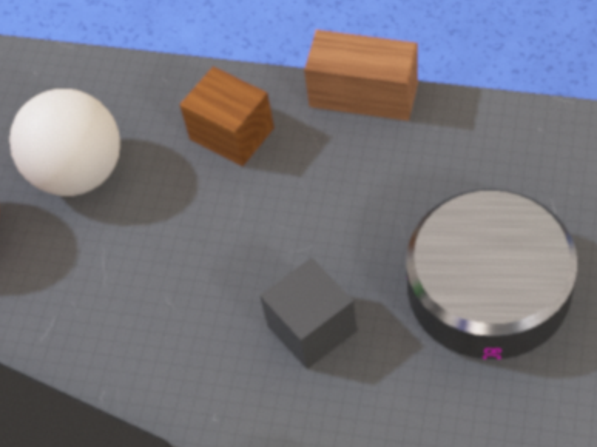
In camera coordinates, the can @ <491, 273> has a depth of 60.2 centimeters.
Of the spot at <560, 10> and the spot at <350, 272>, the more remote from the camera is the spot at <560, 10>.
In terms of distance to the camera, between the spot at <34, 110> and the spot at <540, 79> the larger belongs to the spot at <540, 79>.
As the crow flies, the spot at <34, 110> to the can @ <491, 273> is 25.1 centimeters.
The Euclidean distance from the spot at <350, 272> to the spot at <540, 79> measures 129.7 centimeters.
